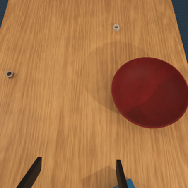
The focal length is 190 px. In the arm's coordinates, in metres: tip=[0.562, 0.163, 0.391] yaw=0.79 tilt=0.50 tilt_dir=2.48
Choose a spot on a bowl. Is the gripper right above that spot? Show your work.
Bowl: pixel (150, 92)
Spot straight below the gripper: (97, 171)
Gap right in the image ≈ 0.134 m
Gap up in the image ≈ 0.192 m
Image right, in the arm's axes = (cos(yaw), sin(yaw)) = (cos(0.79), sin(0.79)) = (0.704, 0.710)
Image up, in the arm's axes = (-sin(yaw), cos(yaw)) = (-0.710, 0.704)
Move = gap right × image right + gap up × image up = 0.134 × (0.704, 0.710) + 0.192 × (-0.710, 0.704) = (-0.042, 0.230) m
Target = tip + move = (0.562, 0.163) + (-0.042, 0.230) = (0.520, 0.393) m
Distance to move = √((-0.042)² + 0.230²) = 0.234 m
Lined up (within 0.02 m)? 0.234 ≥ 0.02, so no
